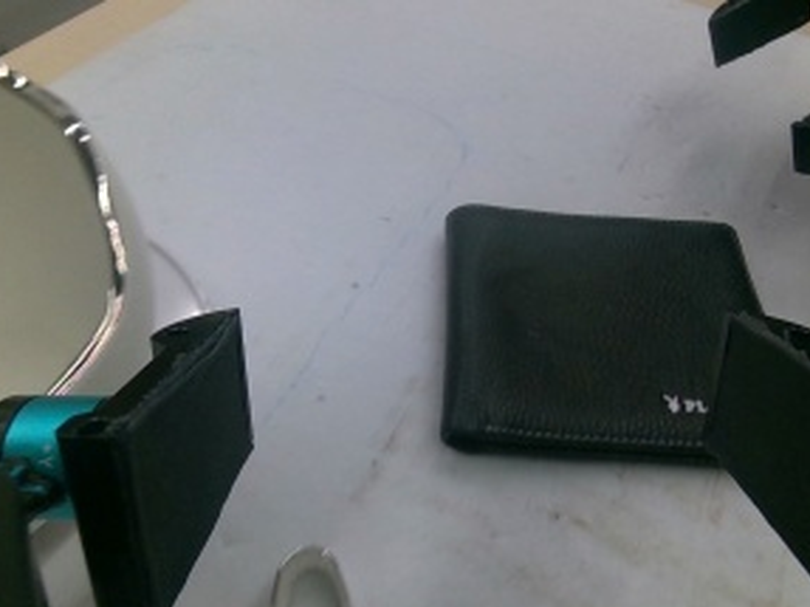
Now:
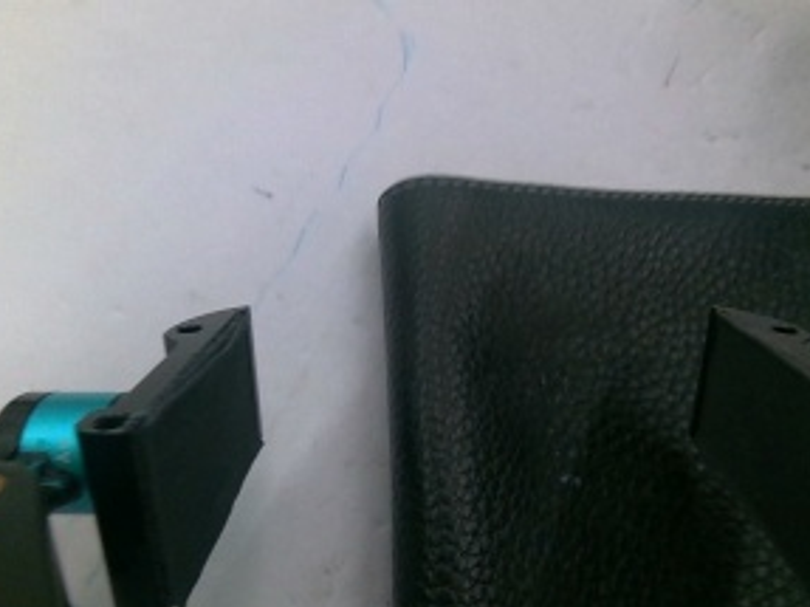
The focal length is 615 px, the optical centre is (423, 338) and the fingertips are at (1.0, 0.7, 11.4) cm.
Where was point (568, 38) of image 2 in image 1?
[562, 145]
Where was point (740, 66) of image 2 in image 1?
[669, 160]
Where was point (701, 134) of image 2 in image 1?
[639, 195]
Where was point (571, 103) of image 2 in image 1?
[561, 178]
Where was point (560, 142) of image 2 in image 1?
[552, 197]
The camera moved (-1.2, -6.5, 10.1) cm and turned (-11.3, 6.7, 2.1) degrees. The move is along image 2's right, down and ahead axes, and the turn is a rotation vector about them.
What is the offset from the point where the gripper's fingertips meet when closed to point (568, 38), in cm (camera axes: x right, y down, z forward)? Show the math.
Same point in image 1: (562, 145)
Lens distortion: small
Corrected for the turn = (562, 145) rotated by (11.3, -6.7, -2.1) degrees = (487, 2)
Shift in x = 487 - 568 = -81 px
Pixels from centre = 487 - 423 = 64 px
Depth = (focal length * move right - pixels from centre * move ahead) / shift = (615 * (-1.2) - 64 * 10.1) / (-81) = (-738 - 646.4) / (-81) = -1384.4 / (-81) = 17.1 cm
Right of the camera = (x - centre x) * depth / focal length = (568 - 423) * 17.1 / 615 = 4.0 cm
Down from the camera = (y - centre y) * depth / focal length = (38 - 338) * 17.1 / 615 = -8.3 cm
From the fingertips = (right, down, depth) - fingertips = (4.0, -8.3, 17.1) - (1.0, 0.7, 11.4) = (3.0, -9.0, 5.7) cm
Between the fingers? no
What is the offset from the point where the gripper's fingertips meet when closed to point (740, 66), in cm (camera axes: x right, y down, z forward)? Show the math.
Same point in image 1: (669, 160)
Lens distortion: small
Corrected for the turn = (669, 160) rotated by (11.3, -6.7, -2.1) degrees = (596, 21)
Shift in x = 596 - 740 = -144 px
Pixels from centre = 596 - 423 = 173 px
Depth = (focal length * move right - pixels from centre * move ahead) / shift = (615 * (-1.2) - 173 * 10.1) / (-144) = (-738 - 1747.3) / (-144) = -2485.3 / (-144) = 17.3 cm
Right of the camera ≈ 9.0 cm
Down from the camera ≈ -7.8 cm
From the fingertips = (right, down, depth) - fingertips = (9.0, -7.8, 17.3) - (1.0, 0.7, 11.4) = (8.0, -8.5, 5.9) cm
Between the fingers? no
